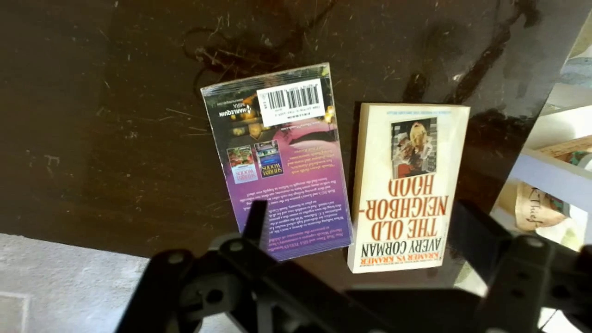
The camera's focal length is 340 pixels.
less depth (the purple book at 296,167 vs point 237,277):
Point 237,277.
closer to viewer the cream paperback at 411,194 vs point 159,91:
Point 159,91.
point 89,183 distance from lens:
12 inches.
point 276,124 camera distance:
11 inches.
camera range to point 434,50:
12 inches.
